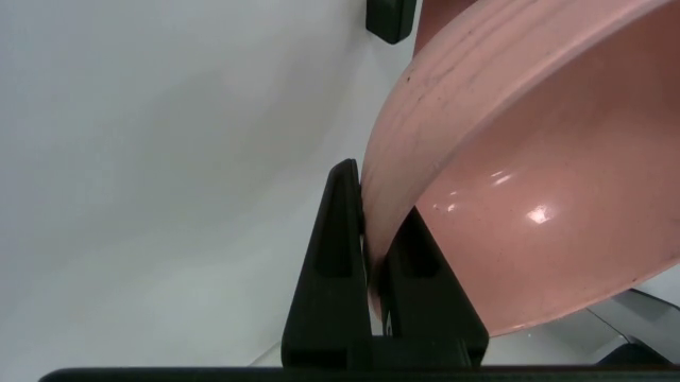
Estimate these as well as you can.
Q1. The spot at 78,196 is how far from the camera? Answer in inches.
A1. 4.8 inches or so.

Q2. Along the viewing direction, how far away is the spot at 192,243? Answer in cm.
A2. 19.1 centimeters, roughly.

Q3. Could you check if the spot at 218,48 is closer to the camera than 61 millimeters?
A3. Nope

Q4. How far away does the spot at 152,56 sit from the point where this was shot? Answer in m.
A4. Roughly 0.108 meters from the viewpoint.

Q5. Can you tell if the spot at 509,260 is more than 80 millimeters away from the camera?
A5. Yep

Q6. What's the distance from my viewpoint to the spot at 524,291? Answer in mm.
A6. 154 millimeters or so.

